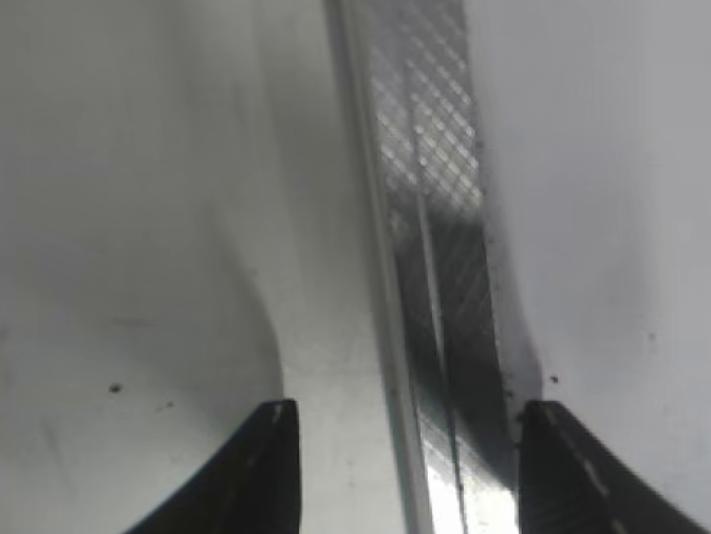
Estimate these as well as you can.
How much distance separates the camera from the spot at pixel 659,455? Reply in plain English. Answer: From where the picture was taken, the spot at pixel 659,455 is about 5.4 inches away.
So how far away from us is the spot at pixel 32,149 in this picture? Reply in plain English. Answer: The distance between the lens and the spot at pixel 32,149 is 4.3 inches.
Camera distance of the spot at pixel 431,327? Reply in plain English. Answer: The range from the camera to the spot at pixel 431,327 is 4.7 inches.
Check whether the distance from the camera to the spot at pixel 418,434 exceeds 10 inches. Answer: No.
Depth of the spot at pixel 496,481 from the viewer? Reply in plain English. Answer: Relative to the camera, the spot at pixel 496,481 sits at a depth of 5.1 inches.
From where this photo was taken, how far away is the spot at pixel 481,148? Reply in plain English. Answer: The spot at pixel 481,148 lies at roughly 4.5 inches from the camera.
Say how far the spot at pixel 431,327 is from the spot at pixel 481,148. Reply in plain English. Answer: Straight-line distance, the spot at pixel 431,327 to the spot at pixel 481,148: 1.2 inches.
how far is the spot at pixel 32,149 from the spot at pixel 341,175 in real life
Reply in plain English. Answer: Going straight from the spot at pixel 341,175 to the spot at pixel 32,149 covers 1.8 inches.
